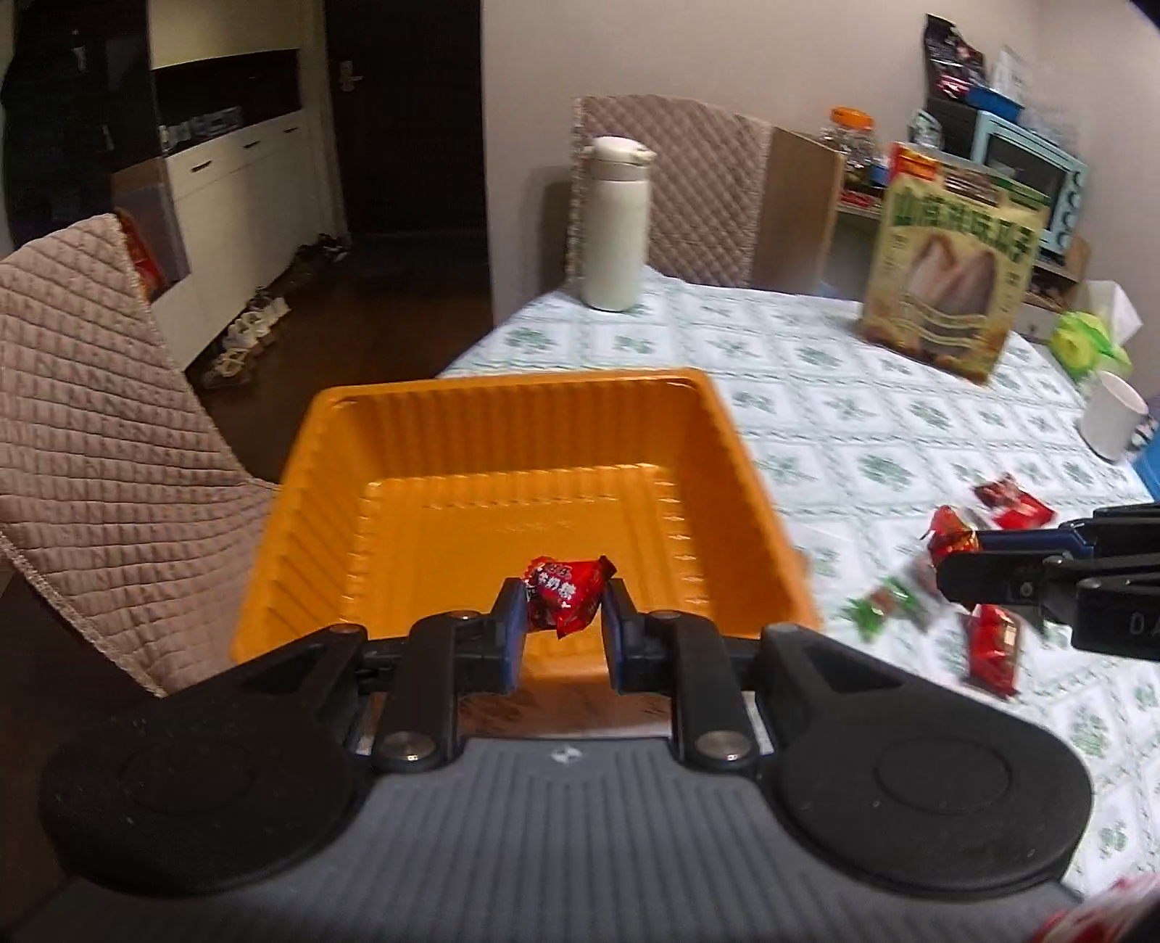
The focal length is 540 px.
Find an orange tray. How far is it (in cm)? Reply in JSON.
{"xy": [425, 492], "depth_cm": 36.7}
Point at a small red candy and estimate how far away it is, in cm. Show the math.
Location: (565, 594)
Opposite edges: (570, 562), (570, 633)
Span in pixels = 633 − 562 = 71 px
Physical span ≈ 2.0 cm
Distance = focal length × physical span / span in pixels = 540 × 2.0 / 71 = 15.2 cm
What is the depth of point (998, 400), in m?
0.49
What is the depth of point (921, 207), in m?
0.42
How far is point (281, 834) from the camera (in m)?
0.04
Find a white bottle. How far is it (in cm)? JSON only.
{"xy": [618, 188], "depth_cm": 48.8}
